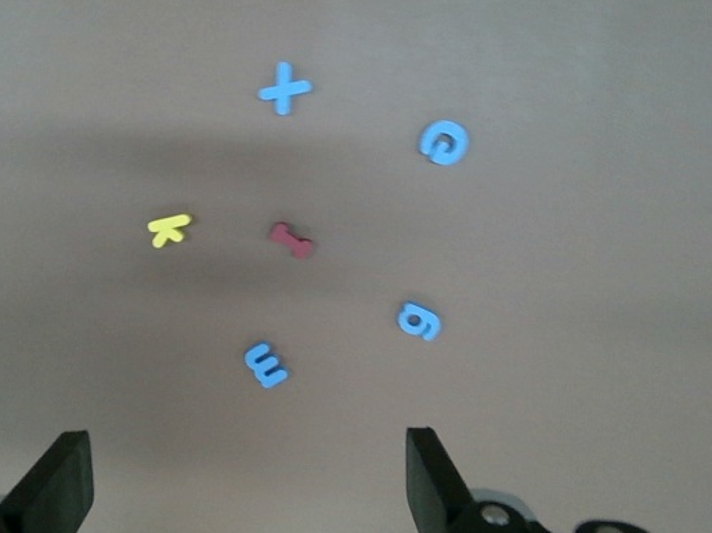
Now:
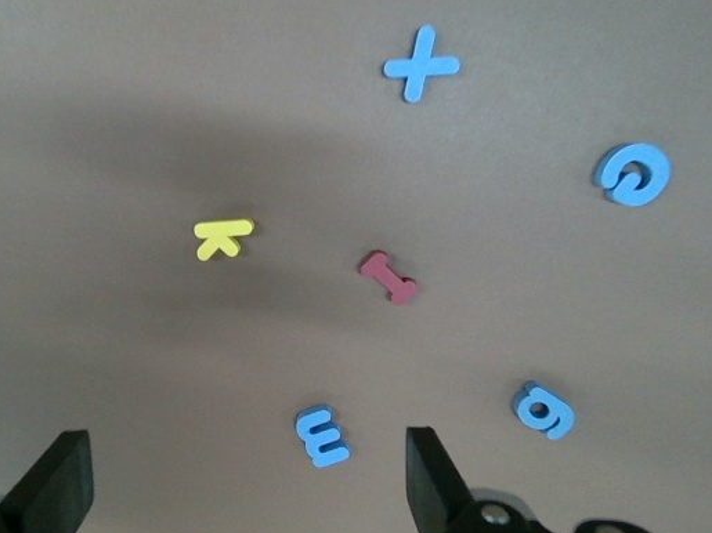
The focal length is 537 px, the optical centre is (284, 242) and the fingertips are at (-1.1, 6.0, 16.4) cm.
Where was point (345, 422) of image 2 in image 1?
[280, 352]
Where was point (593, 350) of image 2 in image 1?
[444, 271]
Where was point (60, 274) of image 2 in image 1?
[54, 270]
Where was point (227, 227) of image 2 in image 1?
[171, 221]
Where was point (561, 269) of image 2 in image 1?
[410, 216]
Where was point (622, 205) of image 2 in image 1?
[441, 164]
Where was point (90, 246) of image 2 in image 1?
[75, 248]
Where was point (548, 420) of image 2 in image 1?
[422, 327]
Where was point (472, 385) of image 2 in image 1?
[365, 310]
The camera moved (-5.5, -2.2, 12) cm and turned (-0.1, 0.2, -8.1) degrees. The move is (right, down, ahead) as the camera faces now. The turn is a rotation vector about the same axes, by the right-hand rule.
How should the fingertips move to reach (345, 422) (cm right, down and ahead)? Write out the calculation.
In image 1: (280, 352)
Lens distortion: small
With the camera's turn undone = (280, 352) rotated by (0.1, -0.2, 8.1) degrees = (263, 349)
Shift in x = 263 - 345 = -82 px
Pixels from centre = 263 - 284 = -21 px
Depth = (focal length * move right - pixels from centre * move ahead) / shift = (537 * (-5.5) - (-21) * 12) / (-82) = (-2953.5 - (-252)) / (-82) = -2701.5 / (-82) = 32.9 cm
Right of the camera = (x - centre x) * depth / focal length = (345 - 284) * 32.9 / 537 = 3.7 cm
Down from the camera = (y - centre y) * depth / focal length = (422 - 242) * 32.9 / 537 = 11.0 cm
From the fingertips = (right, down, depth) - fingertips = (3.7, 11.0, 32.9) - (-1.1, 6.0, 16.4) = (4.8, 5.0, 16.5) cm
Would the fingertips close on that exact spot? no
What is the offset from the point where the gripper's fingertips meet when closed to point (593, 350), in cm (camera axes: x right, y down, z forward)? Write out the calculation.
In image 1: (444, 271)
Lens distortion: small
With the camera's turn undone = (444, 271) rotated by (0.1, -0.2, 8.1) degrees = (436, 292)
Shift in x = 436 - 593 = -157 px
Pixels from centre = 436 - 284 = 152 px
Depth = (focal length * move right - pixels from centre * move ahead) / shift = (537 * (-5.5) - 152 * 12) / (-157) = (-2953.5 - 1824) / (-157) = -4777.5 / (-157) = 30.4 cm
Right of the camera ~ 17.7 cm
Down from the camera ~ 6.2 cm
From the fingertips = (right, down, depth) - fingertips = (17.7, 6.2, 30.4) - (-1.1, 6.0, 16.4) = (18.8, 0.2, 14.0) cm
Would the fingertips close on that exact spot? no
